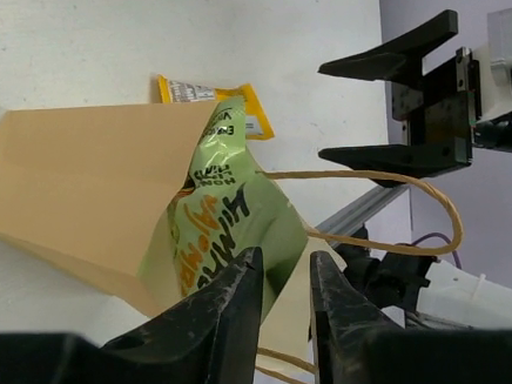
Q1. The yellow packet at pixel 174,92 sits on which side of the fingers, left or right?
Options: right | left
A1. left

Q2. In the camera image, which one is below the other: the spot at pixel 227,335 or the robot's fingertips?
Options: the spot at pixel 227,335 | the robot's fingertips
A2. the spot at pixel 227,335

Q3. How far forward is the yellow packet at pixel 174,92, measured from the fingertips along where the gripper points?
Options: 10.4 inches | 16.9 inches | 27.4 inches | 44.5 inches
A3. 10.4 inches

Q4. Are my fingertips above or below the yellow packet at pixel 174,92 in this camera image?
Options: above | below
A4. below

